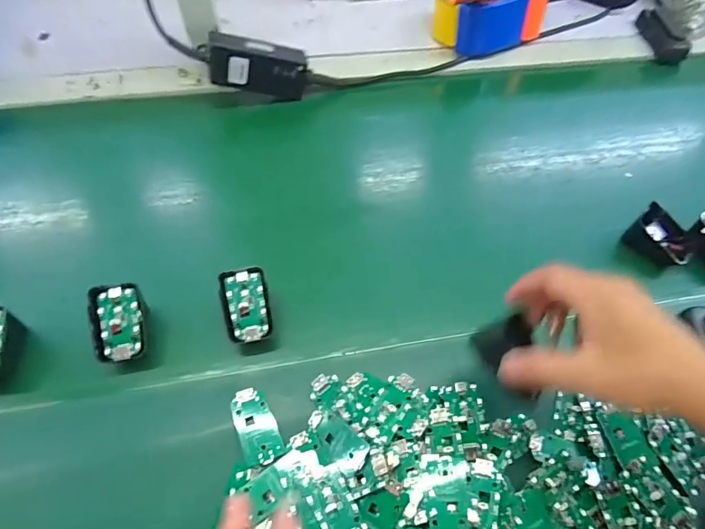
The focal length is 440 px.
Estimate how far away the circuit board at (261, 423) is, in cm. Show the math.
Edges: (244, 389), (269, 465)
Physical size ≈ 6.8 cm
Size in pixels = √((269 − 244)² + (465 − 389)²) = 80 px
Depth = focal length × physical size / size in pixels = 440 × 6.8 / 80 = 37.4 cm
